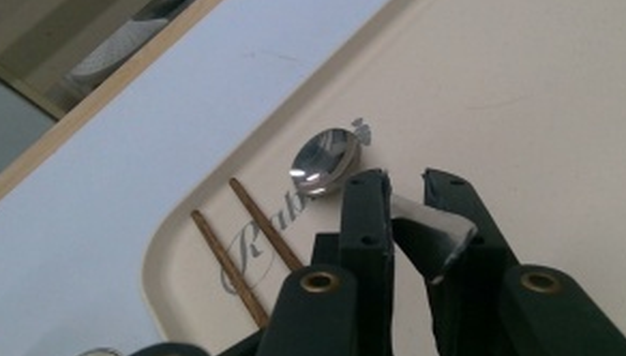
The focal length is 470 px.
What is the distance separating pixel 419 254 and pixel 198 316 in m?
0.151

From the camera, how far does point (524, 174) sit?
0.172 meters

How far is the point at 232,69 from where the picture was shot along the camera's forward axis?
0.323m

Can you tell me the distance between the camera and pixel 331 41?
287 mm

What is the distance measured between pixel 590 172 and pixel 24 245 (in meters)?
0.332

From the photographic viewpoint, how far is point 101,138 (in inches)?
13.97

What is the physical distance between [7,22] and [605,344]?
4.692 ft

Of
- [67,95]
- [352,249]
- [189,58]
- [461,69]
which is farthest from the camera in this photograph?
[67,95]

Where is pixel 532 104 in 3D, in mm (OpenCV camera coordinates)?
(93, -31, 188)

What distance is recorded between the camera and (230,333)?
197mm

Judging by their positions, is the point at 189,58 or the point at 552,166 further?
the point at 189,58

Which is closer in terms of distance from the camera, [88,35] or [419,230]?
[419,230]

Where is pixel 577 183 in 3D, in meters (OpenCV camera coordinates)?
(0.096, 0.002, 0.160)

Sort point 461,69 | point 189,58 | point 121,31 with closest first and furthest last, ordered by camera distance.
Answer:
1. point 461,69
2. point 189,58
3. point 121,31

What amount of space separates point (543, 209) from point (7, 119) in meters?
1.386

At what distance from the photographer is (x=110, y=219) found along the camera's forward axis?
0.950ft

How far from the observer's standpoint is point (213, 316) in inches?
8.12

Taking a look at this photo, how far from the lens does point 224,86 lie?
1.034ft

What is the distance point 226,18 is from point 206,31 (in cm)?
1.9

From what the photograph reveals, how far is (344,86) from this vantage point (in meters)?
0.252

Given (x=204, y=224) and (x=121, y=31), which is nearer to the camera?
(x=204, y=224)

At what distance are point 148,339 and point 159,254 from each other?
0.133ft

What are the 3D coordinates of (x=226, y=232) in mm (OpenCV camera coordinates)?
(-42, 27, 232)
